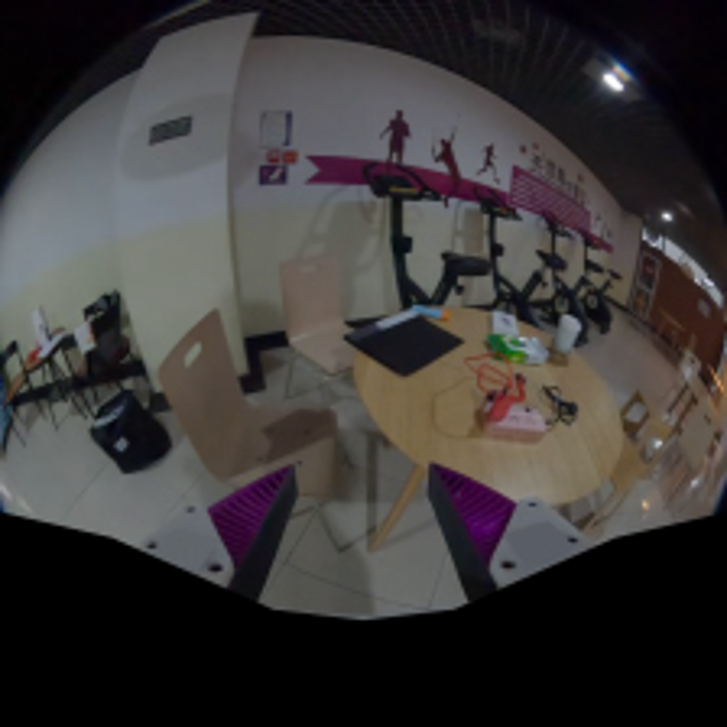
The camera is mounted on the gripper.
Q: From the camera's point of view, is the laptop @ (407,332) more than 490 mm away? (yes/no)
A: yes
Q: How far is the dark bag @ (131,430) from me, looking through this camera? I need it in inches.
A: About 44.2 in from the camera.
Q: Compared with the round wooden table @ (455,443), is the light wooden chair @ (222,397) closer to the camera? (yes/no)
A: no
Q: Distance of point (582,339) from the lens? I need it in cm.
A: Depth: 271.3 cm.
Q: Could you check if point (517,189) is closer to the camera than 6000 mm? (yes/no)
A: yes
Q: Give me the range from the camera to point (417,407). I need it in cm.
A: Looks like 63.2 cm.
